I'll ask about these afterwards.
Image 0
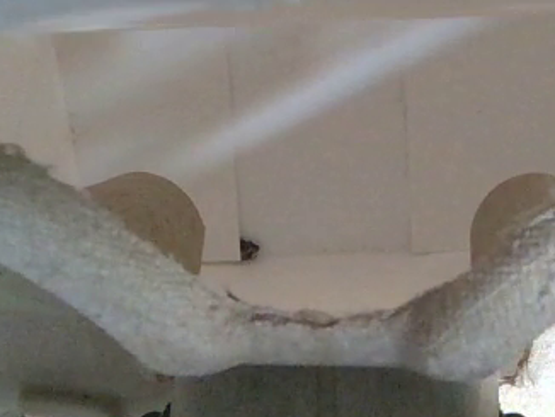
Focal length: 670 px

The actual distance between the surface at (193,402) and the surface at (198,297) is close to 15 millimetres.
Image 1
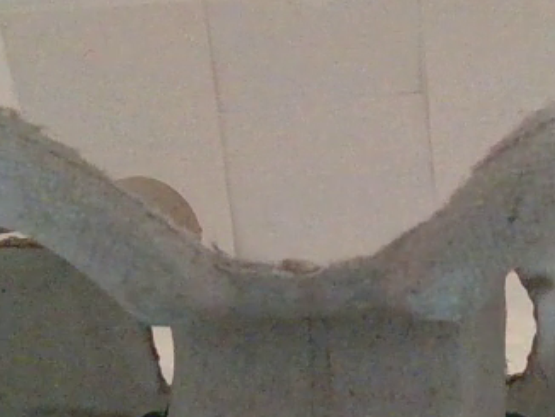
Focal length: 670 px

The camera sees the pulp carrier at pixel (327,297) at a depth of 76 millimetres.
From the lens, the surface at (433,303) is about 73 millimetres away.
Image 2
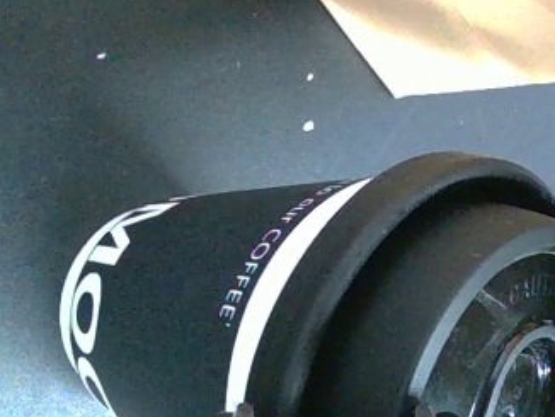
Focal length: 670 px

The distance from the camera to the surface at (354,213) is 102 millimetres.
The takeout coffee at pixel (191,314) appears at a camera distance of 116 millimetres.
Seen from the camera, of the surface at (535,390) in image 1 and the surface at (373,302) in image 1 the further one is the surface at (535,390) in image 1.
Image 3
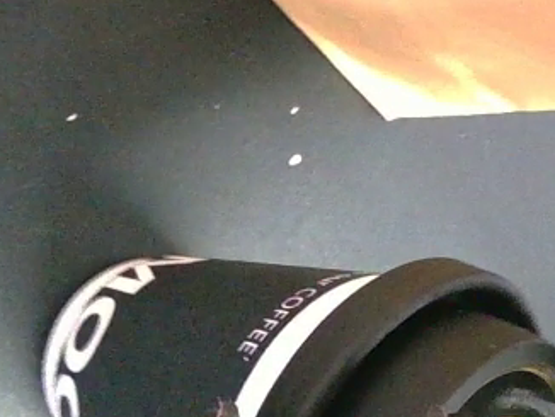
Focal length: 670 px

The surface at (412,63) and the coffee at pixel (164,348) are 126 millimetres apart.
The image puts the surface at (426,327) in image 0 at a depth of 73 millimetres.
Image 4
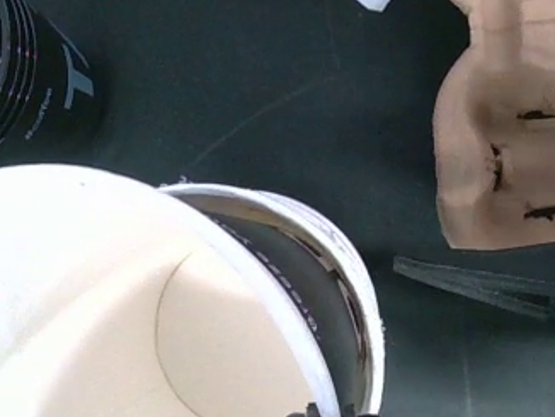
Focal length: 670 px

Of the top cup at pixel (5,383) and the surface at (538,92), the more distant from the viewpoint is the surface at (538,92).
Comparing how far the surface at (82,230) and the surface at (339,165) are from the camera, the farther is the surface at (339,165).
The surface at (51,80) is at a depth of 263 millimetres.
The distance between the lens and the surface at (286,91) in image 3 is 233 millimetres.
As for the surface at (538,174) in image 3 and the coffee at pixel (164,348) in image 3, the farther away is the surface at (538,174) in image 3.
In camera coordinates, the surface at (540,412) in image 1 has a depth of 109 millimetres.
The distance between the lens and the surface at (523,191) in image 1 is 68 millimetres.
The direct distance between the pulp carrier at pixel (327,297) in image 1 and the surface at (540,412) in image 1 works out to 56 millimetres.
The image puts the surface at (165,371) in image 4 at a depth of 181 millimetres.
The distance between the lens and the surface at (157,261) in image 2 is 134 millimetres.
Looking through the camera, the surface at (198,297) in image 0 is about 73 millimetres away.
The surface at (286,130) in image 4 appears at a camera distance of 322 millimetres.
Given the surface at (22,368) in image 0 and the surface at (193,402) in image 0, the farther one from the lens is the surface at (22,368) in image 0.
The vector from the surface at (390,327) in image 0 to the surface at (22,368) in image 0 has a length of 64 millimetres.
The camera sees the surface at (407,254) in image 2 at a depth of 99 millimetres.
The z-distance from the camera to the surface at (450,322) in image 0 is 72 millimetres.
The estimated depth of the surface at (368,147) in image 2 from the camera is 262 millimetres.
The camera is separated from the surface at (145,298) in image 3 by 159 millimetres.
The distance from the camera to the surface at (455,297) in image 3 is 118 millimetres.
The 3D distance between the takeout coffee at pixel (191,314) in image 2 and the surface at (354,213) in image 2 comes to 35 millimetres.
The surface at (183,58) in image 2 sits 207 millimetres from the camera.
